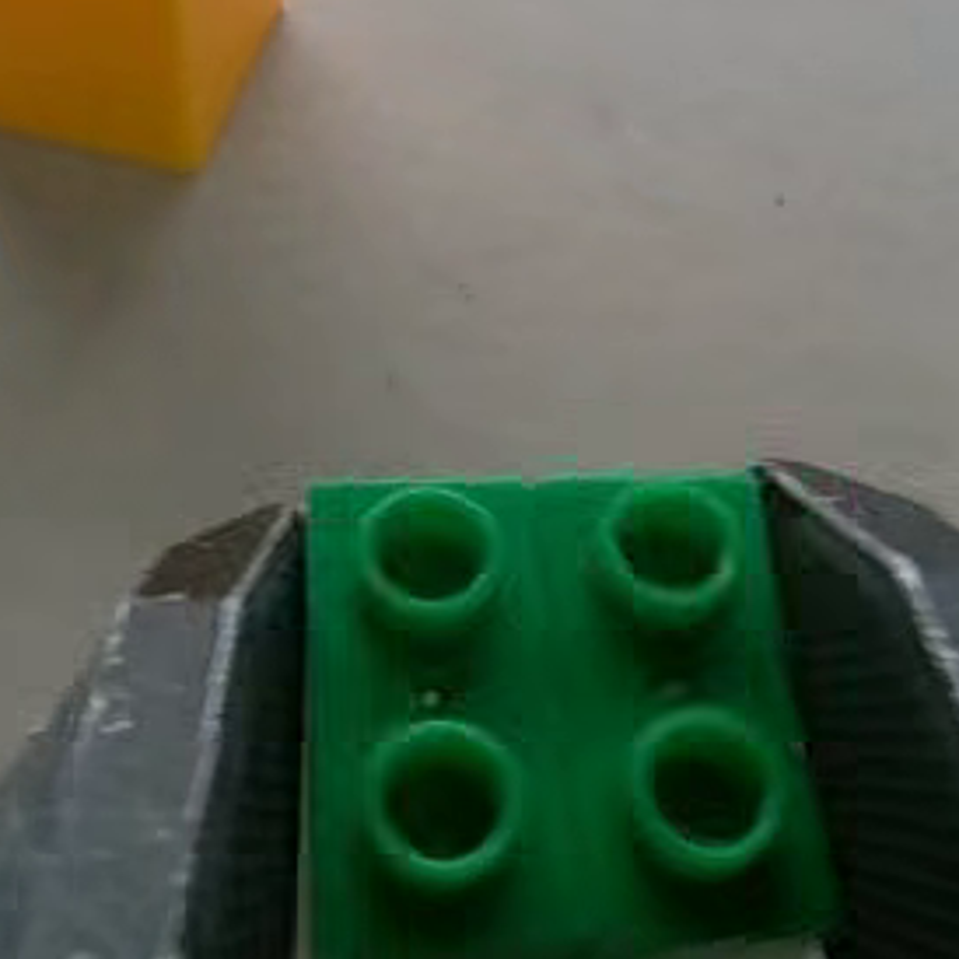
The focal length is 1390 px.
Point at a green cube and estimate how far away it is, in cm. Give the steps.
Location: (561, 796)
Edge pixels: (308, 776), (798, 753)
Apparent size = √((798 - 308)² + (776 - 753)²) = 491 px
Actual size ≈ 2.9 cm
Distance from the camera = focal length × actual size / apparent size = 1390 × 2.9 / 491 = 8.2 cm
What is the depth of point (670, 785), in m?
0.08
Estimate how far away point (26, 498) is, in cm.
13.6
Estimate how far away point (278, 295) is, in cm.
15.3
